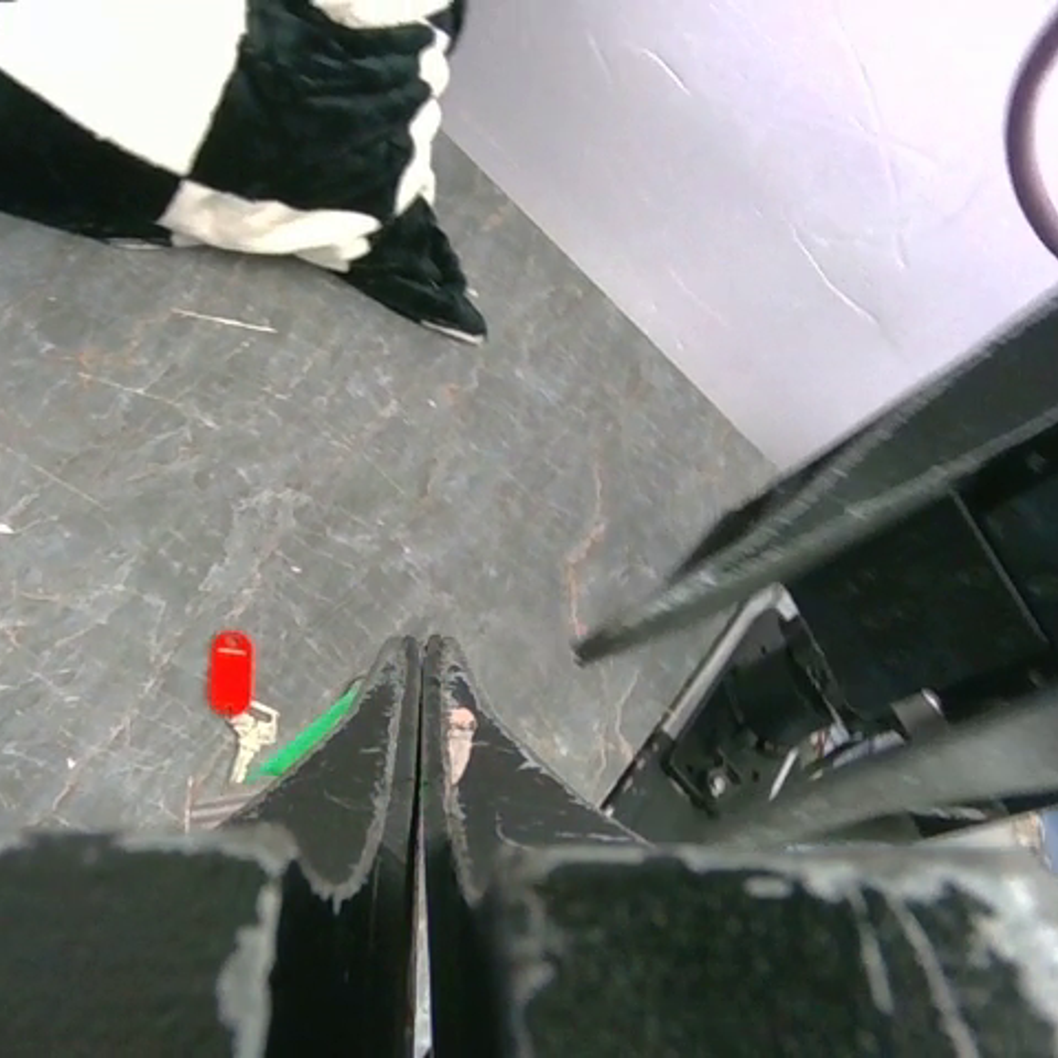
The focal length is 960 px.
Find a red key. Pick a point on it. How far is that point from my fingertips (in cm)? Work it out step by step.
Where the fingertips would meet: pixel (421, 651), depth ~ 14.9 cm
Red key: pixel (234, 655), depth ~ 50.2 cm
Ahead = object depth - fingertip depth = 50.2 - 14.9 = 35.3 cm
Right of the fingertips ~ -10.3 cm
Down from the fingertips ~ 4.6 cm
Distance = sqrt(ahead**2 + right**2 + down**2) = sqrt(35.3**2 + (-10.3)**2 + 4.6**2) = 37.1 cm
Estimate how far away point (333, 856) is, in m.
0.072
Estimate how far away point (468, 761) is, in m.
0.094
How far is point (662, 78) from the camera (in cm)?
79.7
